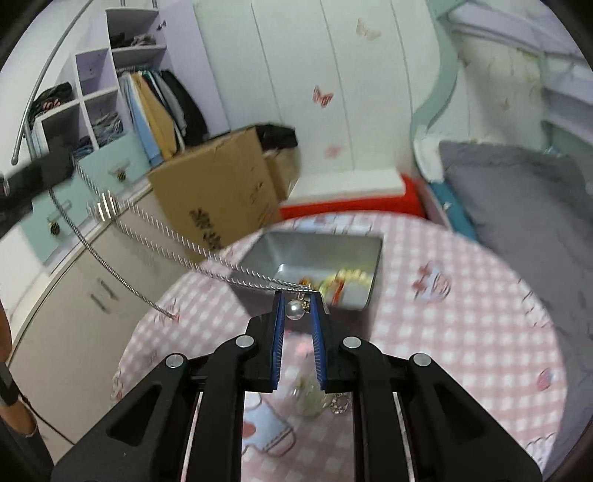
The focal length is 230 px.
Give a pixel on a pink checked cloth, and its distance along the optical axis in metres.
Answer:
(463, 315), 0.184 metres

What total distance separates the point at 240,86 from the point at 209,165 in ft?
2.588

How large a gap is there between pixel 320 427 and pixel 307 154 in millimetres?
1408

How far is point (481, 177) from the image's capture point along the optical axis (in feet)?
2.340

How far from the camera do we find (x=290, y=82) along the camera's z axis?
1090 mm

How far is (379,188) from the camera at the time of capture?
1.089m

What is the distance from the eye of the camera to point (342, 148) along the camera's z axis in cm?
128.9

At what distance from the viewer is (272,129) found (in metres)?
1.059

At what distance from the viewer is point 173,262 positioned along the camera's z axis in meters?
1.021

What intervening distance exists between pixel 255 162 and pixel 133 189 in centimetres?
61.1

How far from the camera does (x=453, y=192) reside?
81.7cm

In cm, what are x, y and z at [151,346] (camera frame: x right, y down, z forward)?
(-19.8, 14.3, 24.5)

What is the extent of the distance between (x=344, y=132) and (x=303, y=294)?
1.319 meters

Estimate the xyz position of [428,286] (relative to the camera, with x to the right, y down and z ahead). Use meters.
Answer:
(0.154, 0.051, 0.229)

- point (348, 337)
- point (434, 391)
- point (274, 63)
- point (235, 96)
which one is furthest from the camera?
point (235, 96)

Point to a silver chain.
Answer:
(179, 258)

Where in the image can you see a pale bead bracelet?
(348, 278)

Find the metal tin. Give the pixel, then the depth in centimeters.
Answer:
(326,237), 25.2 centimeters

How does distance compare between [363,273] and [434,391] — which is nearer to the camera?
[434,391]

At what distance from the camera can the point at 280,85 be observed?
1.110 m

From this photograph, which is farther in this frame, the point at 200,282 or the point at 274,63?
the point at 274,63
